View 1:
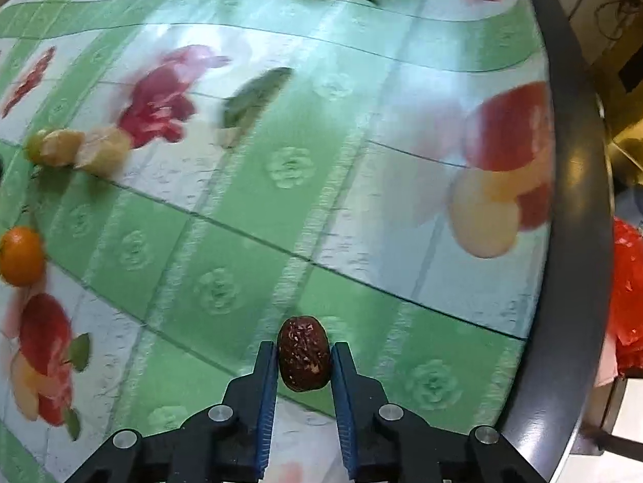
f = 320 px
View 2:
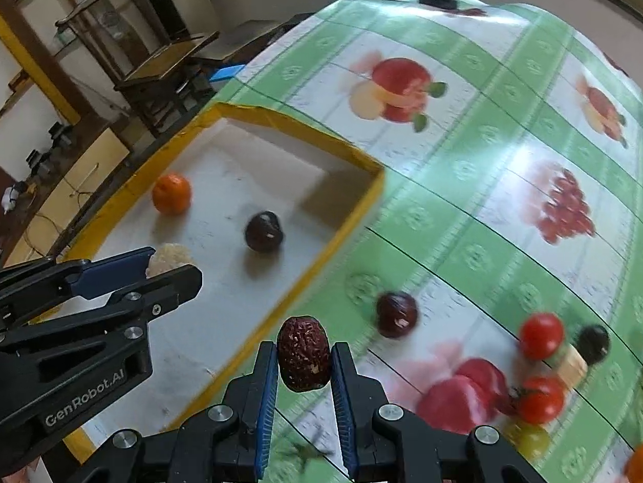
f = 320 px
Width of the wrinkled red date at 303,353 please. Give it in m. 0.020 metres
